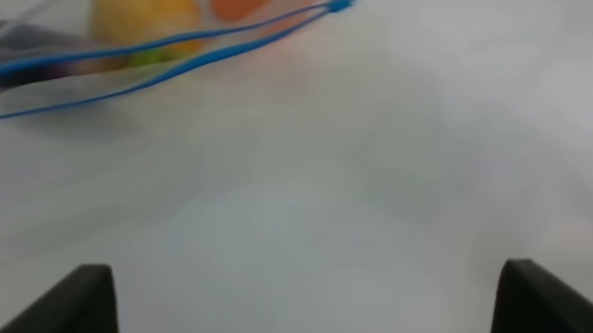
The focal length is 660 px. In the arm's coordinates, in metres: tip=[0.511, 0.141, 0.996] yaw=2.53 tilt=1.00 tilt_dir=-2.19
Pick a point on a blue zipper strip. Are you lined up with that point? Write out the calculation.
Blue zipper strip: at (209, 58)
Where the gripper would land, going straight down: below the image
Offset right in the image ≈ -0.058 m
Offset up in the image ≈ 0.267 m
Image right, in the arm's axes = (cos(yaw), sin(yaw)) = (cos(2.53), sin(2.53)) = (-0.819, 0.574)
Image up, in the arm's axes = (-sin(yaw), cos(yaw)) = (-0.574, -0.819)
Move = offset right × image right + offset up × image up = -0.058 × (-0.819, 0.574) + 0.267 × (-0.574, -0.819) = (-0.106, -0.252) m
New position = tip + move = (0.511, 0.141) + (-0.106, -0.252) = (0.405, -0.111) m
Distance to move = √((-0.106)² + (-0.252)²) = 0.273 m
Lined up (within 0.02 m)? 0.273 ≥ 0.02, so no
